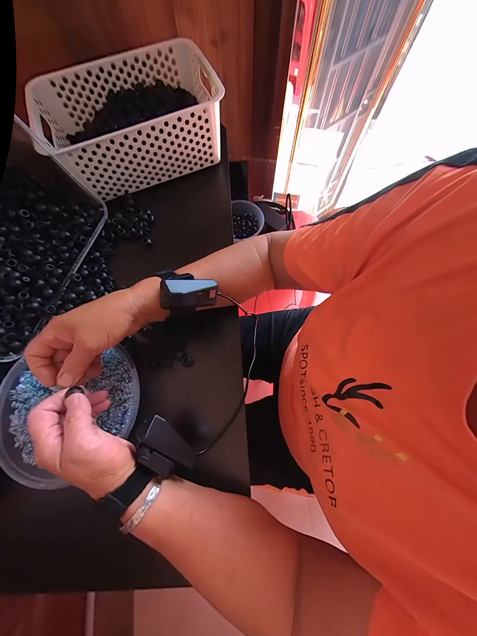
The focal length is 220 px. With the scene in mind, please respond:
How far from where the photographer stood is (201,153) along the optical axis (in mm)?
422

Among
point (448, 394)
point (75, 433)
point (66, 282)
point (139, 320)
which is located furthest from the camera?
point (66, 282)

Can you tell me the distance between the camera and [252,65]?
1.715 ft

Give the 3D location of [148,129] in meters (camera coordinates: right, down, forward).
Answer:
(-0.141, -0.297, 0.351)

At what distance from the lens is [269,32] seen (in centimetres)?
46.6

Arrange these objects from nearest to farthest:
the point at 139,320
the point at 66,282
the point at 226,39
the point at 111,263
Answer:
the point at 139,320, the point at 66,282, the point at 111,263, the point at 226,39

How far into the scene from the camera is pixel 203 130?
1.266 feet

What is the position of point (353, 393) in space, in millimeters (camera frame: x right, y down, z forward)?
(114, 74, 218)

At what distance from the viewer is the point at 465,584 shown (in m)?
0.123

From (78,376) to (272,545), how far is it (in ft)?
0.877

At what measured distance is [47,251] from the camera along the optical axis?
363 mm

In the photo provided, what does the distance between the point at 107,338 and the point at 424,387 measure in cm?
29.4

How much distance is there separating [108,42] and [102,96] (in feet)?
0.276

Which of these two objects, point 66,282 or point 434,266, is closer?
point 434,266

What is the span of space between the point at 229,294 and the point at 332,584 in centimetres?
32.5

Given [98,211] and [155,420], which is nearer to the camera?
[155,420]

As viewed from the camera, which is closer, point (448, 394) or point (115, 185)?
point (448, 394)

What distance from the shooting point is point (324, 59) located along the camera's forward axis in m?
0.536

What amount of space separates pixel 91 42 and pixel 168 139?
248 millimetres

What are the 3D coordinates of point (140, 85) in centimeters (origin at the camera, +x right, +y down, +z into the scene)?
(-19.2, -45.7, 43.8)

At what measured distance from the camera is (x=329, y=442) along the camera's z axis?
0.234 m

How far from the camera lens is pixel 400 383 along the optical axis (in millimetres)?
186

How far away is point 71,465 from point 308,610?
0.813ft
